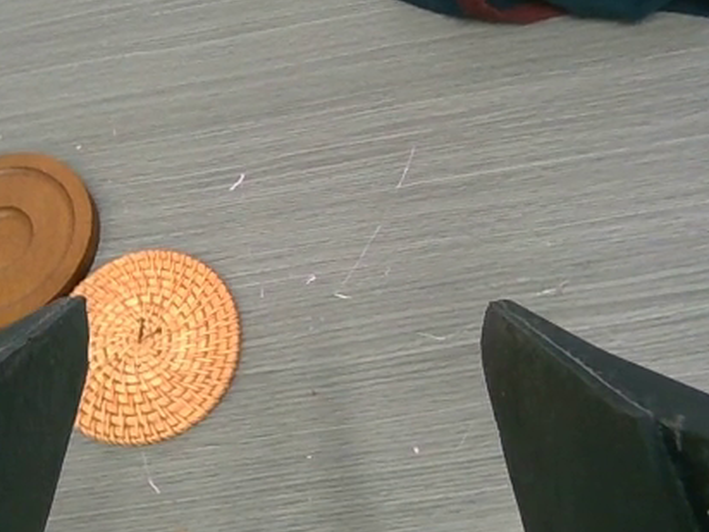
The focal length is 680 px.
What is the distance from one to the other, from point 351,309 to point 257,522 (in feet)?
0.351

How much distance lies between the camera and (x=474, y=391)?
12.50 inches

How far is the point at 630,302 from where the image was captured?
332 millimetres

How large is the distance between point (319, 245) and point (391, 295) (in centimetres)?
4.6

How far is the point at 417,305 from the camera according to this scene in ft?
1.101

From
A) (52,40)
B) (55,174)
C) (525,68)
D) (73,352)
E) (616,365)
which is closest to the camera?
(616,365)

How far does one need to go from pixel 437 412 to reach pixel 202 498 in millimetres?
113

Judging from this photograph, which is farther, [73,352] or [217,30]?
[217,30]

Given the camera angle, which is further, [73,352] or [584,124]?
[584,124]

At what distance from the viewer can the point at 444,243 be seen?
349mm

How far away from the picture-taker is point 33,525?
0.116 metres

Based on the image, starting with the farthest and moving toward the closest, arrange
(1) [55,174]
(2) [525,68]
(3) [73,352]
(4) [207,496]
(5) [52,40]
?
(5) [52,40] → (2) [525,68] → (1) [55,174] → (4) [207,496] → (3) [73,352]

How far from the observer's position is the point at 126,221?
0.362 metres

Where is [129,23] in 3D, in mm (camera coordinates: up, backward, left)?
(159, -424, 147)

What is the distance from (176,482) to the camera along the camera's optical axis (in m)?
0.304

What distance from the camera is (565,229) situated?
0.349m

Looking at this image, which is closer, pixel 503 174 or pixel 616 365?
pixel 616 365

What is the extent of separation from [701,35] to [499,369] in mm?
343

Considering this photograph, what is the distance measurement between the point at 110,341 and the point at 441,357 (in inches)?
6.33

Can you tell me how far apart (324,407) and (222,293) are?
2.98 inches

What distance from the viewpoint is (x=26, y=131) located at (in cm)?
39.1

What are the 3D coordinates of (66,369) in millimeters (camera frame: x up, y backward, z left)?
(-21, -132, 58)

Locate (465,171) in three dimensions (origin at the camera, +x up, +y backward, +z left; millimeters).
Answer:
(51, -366, -59)
